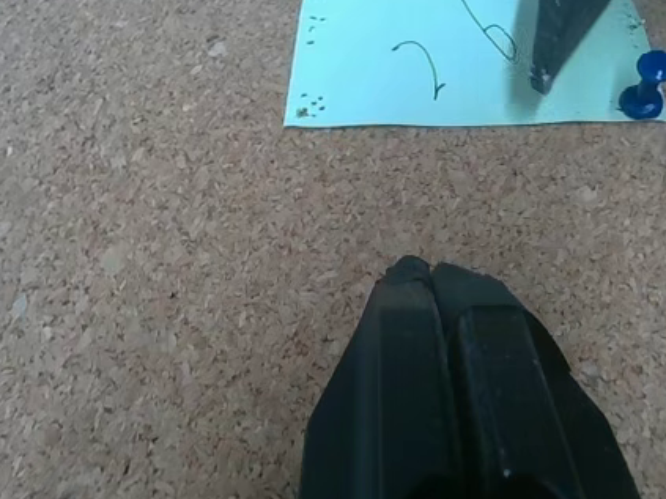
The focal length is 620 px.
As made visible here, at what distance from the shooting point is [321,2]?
0.143 metres

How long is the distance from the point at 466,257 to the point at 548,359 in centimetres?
3.7

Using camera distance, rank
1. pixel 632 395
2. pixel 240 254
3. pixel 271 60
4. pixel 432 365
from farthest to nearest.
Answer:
1. pixel 271 60
2. pixel 240 254
3. pixel 632 395
4. pixel 432 365

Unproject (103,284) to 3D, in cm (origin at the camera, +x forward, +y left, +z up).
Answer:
(11.6, 4.2, -0.6)

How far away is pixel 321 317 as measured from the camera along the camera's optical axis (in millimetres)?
107

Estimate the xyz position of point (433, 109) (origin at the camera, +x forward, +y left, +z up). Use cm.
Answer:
(12.4, -2.0, 2.8)

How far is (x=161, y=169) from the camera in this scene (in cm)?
12.6

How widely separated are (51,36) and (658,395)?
0.149 meters

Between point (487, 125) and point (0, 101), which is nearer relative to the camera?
point (487, 125)

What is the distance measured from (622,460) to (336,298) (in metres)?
0.056

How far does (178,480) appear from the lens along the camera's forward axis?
0.321ft

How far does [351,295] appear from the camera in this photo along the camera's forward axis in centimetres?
10.8

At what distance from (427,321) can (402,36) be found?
8.3cm

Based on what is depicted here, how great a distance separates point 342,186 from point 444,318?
47mm

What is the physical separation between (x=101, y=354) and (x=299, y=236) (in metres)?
0.040

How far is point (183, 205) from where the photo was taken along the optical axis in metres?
0.122

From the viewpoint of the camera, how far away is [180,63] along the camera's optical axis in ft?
0.458

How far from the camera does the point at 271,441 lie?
98 mm

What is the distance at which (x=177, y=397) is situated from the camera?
10.4cm

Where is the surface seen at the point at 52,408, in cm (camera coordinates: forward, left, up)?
(10.6, 4.6, -2.6)

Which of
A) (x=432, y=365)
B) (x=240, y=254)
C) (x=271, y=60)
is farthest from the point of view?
(x=271, y=60)

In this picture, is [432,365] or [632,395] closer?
[432,365]
